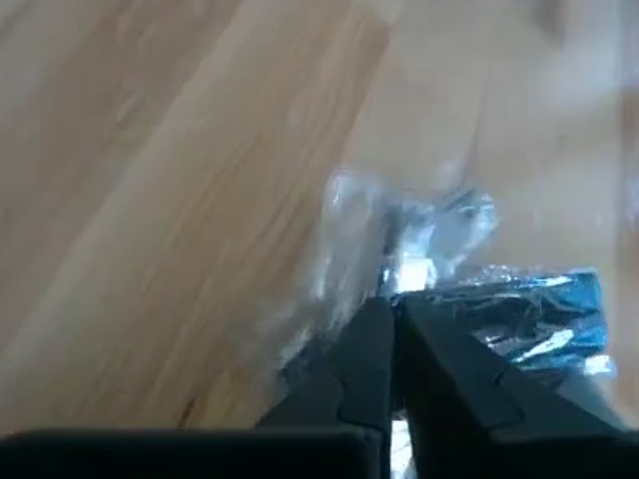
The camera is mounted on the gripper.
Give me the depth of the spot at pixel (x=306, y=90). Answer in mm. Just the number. 145
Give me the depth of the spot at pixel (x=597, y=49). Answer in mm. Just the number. 273
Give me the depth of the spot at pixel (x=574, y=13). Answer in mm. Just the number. 269
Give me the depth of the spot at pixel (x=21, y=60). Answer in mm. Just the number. 105
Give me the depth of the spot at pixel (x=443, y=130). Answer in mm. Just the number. 174
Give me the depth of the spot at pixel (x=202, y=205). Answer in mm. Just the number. 118
